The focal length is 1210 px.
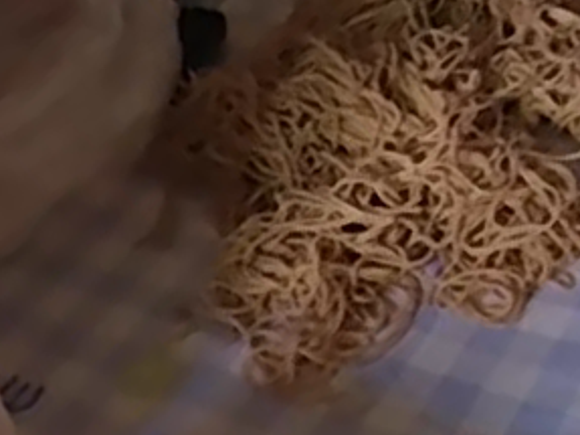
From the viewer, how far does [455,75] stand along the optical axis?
0.693 m

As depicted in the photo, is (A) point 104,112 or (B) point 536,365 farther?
(A) point 104,112

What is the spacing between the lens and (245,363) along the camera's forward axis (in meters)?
0.614

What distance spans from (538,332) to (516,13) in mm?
242

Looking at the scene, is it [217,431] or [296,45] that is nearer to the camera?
[217,431]

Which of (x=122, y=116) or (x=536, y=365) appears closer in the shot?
(x=536, y=365)

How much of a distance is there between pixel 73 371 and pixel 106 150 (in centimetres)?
12.9

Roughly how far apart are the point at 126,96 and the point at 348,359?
0.203 meters

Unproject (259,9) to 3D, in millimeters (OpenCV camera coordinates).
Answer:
(-22, -149, 864)

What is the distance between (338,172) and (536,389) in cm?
17.3

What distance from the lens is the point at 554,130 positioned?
2.378 feet

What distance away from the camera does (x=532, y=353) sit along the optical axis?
598mm

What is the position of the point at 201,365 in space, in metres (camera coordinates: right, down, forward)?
(-0.045, 0.075, 0.620)

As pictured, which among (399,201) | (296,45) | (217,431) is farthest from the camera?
(296,45)

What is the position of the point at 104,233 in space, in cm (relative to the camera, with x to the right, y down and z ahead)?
(-10.9, 0.9, 71.5)

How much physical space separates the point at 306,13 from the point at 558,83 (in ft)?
0.541

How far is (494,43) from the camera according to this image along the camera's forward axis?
74.3 centimetres

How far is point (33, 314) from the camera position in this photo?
2.183 ft

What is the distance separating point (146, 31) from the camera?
709 millimetres

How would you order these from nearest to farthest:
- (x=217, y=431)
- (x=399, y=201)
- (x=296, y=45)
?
(x=217, y=431) → (x=399, y=201) → (x=296, y=45)

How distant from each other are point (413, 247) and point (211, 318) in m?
0.113

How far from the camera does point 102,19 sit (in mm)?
682

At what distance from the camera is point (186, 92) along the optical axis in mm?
735
